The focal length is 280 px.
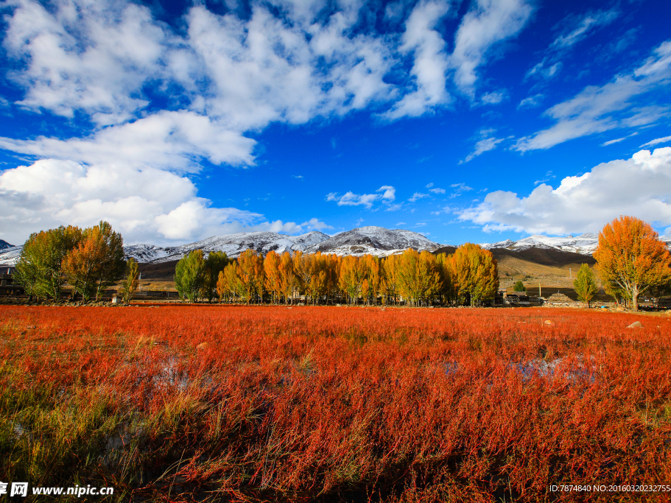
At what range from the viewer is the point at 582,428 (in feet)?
13.2

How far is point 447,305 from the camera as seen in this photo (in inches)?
2026

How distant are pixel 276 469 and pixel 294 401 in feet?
5.58

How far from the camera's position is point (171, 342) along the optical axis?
9.73 metres

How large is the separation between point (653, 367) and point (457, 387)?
6079mm

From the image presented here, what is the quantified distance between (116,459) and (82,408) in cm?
146

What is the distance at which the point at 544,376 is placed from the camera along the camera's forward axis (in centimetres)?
639

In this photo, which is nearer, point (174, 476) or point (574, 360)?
point (174, 476)

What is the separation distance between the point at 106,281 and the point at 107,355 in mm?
43180

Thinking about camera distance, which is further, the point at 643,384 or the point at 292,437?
the point at 643,384

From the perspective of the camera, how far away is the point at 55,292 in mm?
37457

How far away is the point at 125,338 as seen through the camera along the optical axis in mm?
10382

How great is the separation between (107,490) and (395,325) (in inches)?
507

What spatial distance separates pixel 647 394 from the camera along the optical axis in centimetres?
569

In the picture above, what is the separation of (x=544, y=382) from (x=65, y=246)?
54.5m

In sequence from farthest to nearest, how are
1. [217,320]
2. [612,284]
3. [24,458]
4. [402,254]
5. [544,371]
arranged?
1. [402,254]
2. [612,284]
3. [217,320]
4. [544,371]
5. [24,458]

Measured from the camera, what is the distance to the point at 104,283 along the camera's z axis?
40.7 meters

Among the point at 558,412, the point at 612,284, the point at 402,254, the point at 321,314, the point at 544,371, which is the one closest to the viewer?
the point at 558,412

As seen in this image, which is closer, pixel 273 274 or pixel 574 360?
pixel 574 360

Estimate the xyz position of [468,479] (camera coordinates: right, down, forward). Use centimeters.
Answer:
(147, 253, 310)

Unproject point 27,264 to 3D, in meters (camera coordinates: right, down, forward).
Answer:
(-41.07, 1.90, 37.50)

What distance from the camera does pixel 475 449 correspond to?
3425 mm

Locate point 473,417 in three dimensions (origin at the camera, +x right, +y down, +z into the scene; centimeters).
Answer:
(199, 242, 406)
